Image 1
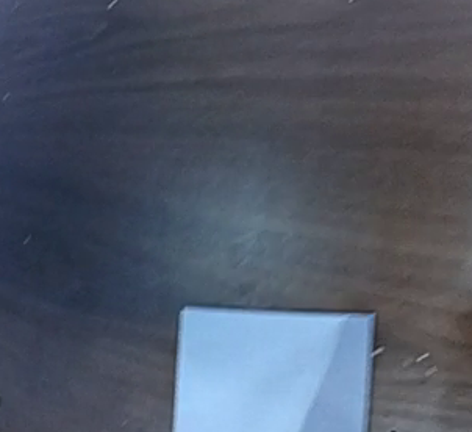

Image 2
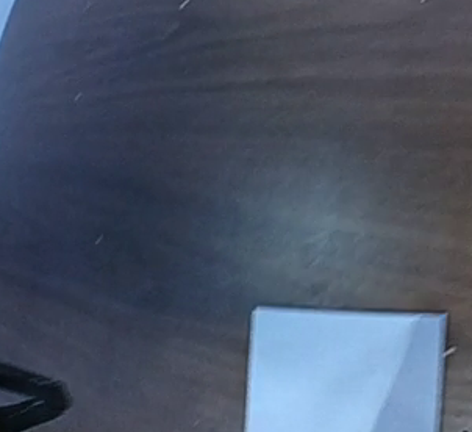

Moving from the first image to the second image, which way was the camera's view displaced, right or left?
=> left
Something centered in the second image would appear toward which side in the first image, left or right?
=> left
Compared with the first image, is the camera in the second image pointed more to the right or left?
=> left
